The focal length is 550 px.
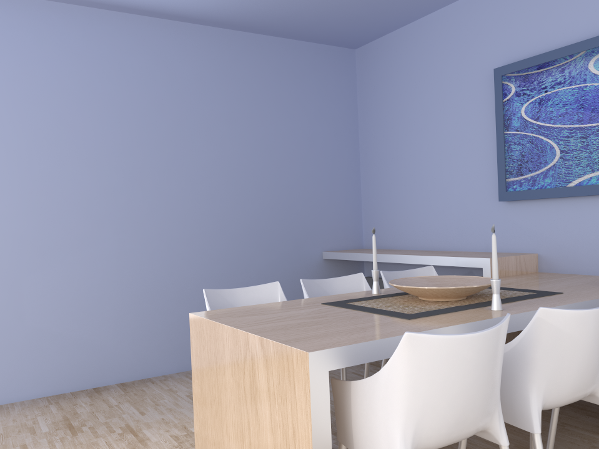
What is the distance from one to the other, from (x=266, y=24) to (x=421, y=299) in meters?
2.79

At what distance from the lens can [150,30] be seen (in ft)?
13.6

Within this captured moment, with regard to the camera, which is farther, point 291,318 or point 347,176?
point 347,176

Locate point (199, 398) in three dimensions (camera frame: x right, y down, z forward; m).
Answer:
(-0.44, 0.76, 2.42)

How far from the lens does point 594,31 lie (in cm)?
325

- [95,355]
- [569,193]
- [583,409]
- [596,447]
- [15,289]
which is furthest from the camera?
[95,355]

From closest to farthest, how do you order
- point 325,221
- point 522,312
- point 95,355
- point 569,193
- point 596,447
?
1. point 522,312
2. point 596,447
3. point 569,193
4. point 95,355
5. point 325,221

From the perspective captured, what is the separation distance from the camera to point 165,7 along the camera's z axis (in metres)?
3.99

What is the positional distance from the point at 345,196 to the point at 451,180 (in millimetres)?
1130

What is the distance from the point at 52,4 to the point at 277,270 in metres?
2.58

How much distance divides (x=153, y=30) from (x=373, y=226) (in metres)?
2.46

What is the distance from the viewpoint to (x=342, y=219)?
5047 millimetres

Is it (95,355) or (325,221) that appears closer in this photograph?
(95,355)

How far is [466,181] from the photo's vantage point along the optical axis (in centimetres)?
409

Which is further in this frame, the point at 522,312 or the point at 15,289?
the point at 15,289

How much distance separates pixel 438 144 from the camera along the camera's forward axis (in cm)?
432

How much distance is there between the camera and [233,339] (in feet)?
6.85

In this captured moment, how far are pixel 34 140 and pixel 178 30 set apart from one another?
138cm

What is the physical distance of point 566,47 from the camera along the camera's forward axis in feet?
10.9

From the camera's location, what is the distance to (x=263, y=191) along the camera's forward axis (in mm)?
4630

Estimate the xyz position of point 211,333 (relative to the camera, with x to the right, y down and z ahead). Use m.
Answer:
(-0.36, 0.45, 2.27)

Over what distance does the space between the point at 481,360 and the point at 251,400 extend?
827 millimetres

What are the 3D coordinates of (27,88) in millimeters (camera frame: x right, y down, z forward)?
(-1825, -914, 3710)
